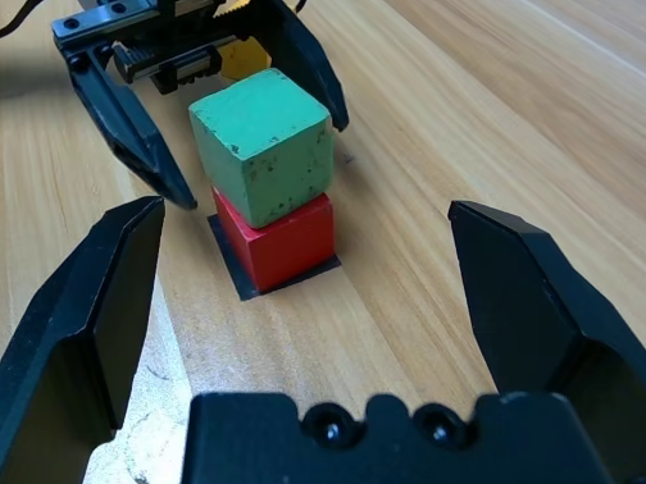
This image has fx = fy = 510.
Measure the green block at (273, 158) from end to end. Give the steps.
Physical size ≈ 5.6 cm
Opposite edges: (238, 81), (297, 208)
Size in the image = √((297 − 238)² + (208 − 81)²) = 140 px
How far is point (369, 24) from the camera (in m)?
0.364
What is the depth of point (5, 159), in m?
0.306
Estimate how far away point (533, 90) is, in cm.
29.9
